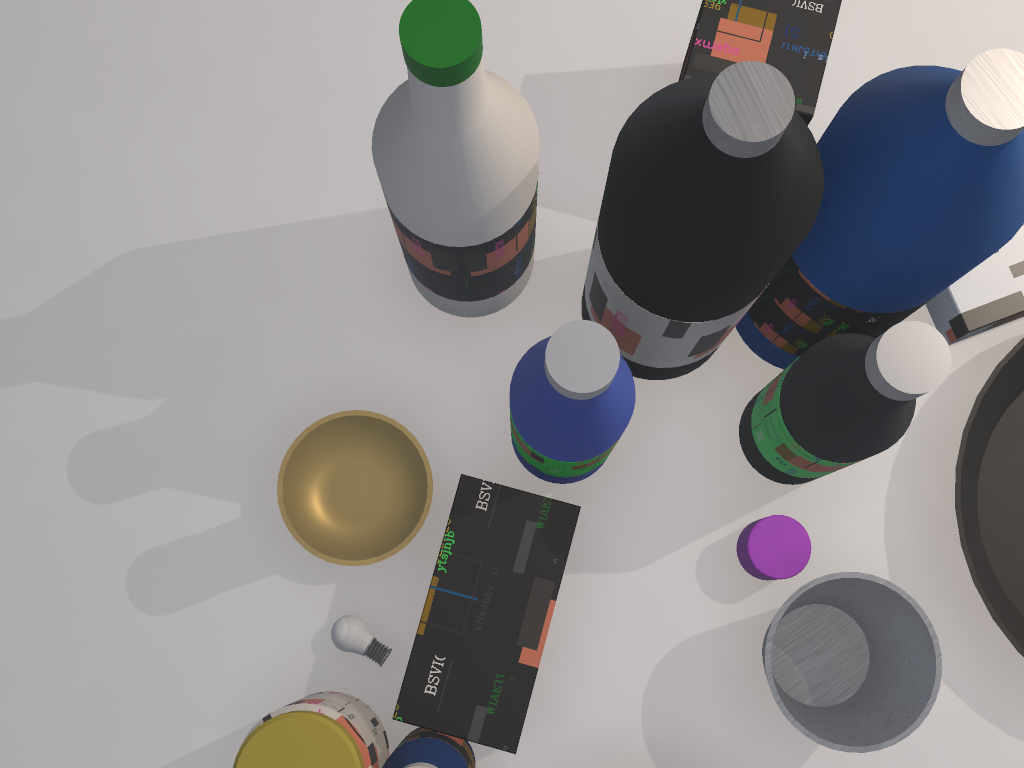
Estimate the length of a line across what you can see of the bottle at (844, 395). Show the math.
True span ~ 5.8 cm
Opposite edges: (821, 341), (870, 456)
Apparent span = sqrt((870 - 821)**2 + (456 - 341)**2) = 125 px
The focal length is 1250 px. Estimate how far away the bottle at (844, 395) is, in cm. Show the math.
Depth = focal length * true span / apparent span = 1250 * 5.8 / 125 = 58.0 cm
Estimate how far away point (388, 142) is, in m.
0.544
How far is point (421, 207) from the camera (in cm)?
55.4
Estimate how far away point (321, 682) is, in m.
0.707
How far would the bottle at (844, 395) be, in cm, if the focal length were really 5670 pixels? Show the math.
Depth = focal length * true span / apparent span = 5670 * 5.8 / 125 = 263.1 cm
